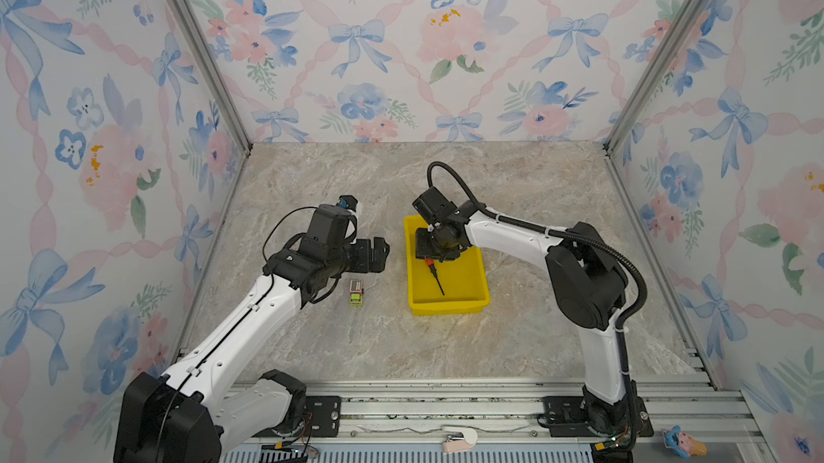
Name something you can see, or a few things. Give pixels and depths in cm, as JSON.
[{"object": "small green grey toy", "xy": [356, 289], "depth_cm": 88.9}, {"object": "blue pink small toy", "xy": [674, 438], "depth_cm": 70.4}]
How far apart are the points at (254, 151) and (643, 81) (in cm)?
116.2
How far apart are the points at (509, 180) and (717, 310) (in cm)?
56.1
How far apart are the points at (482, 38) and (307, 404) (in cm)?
93.4
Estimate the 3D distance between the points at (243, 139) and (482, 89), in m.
0.760
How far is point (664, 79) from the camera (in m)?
1.014
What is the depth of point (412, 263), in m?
0.884
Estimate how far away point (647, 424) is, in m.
0.743
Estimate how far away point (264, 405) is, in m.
0.584
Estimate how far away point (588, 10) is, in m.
0.926
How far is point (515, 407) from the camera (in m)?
0.778
